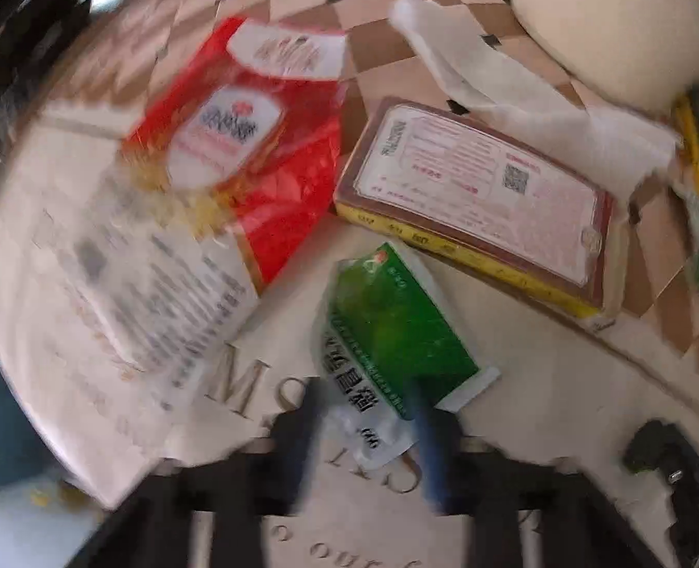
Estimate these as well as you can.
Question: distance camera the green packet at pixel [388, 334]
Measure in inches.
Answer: Its depth is about 5.1 in.

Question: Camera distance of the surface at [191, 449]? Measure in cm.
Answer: 12.7 cm or so.

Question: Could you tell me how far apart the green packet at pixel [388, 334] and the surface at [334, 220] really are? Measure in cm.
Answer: Estimated: 5.7 cm.

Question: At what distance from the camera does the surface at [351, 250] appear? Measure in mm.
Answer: Depth: 139 mm.

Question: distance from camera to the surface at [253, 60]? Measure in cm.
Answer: It's 16.0 cm away.

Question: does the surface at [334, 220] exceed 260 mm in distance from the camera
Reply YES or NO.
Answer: NO.

